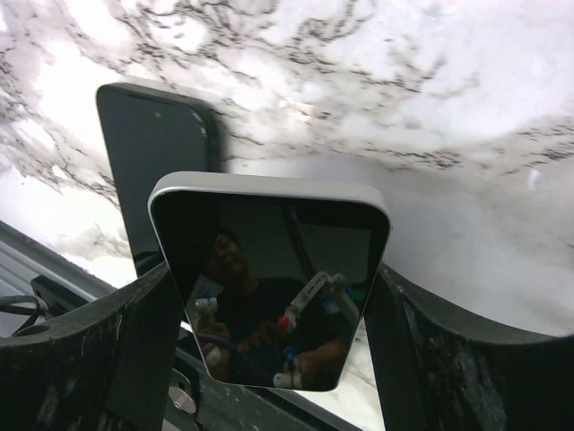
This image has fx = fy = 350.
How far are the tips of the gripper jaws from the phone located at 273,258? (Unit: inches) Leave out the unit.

1.5

